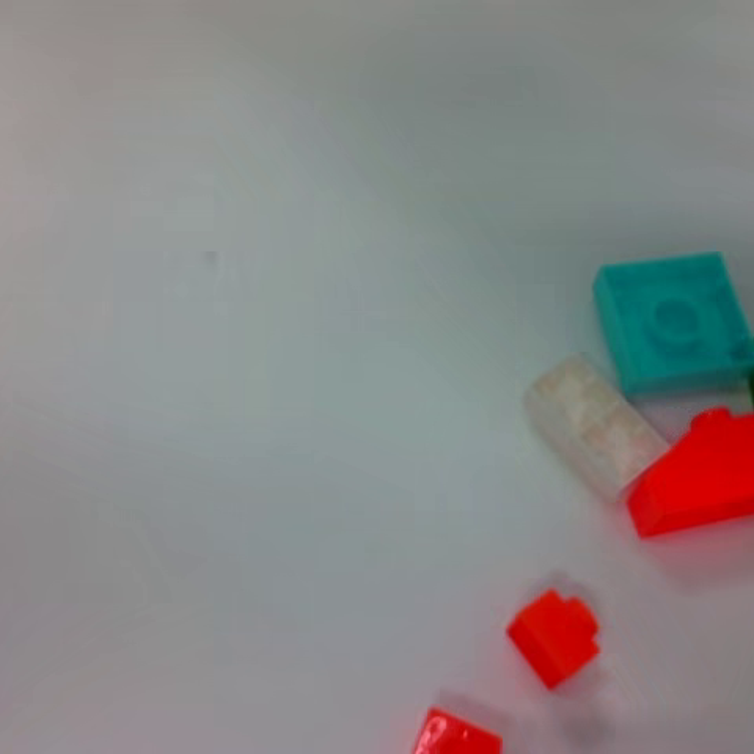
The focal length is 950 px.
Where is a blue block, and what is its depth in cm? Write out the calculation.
Pixel: (671, 314)
Opposite edges: (605, 333), (743, 316)
Size in pixels = sqrt((743 - 605)**2 + (333 - 316)**2) = 139 px
Physical size ~ 3.3 cm
Depth = focal length * physical size / size in pixels = 950 * 3.3 / 139 = 22.6 cm
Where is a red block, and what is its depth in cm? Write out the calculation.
Pixel: (723, 472)
Opposite edges: (694, 419), (715, 520)
Size in pixels = sqrt((715 - 694)**2 + (520 - 419)**2) = 103 px
Physical size ~ 2.3 cm
Depth = focal length * physical size / size in pixels = 950 * 2.3 / 103 = 21.2 cm
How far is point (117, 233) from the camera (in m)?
0.24
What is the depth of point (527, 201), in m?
0.26
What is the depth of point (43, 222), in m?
0.24
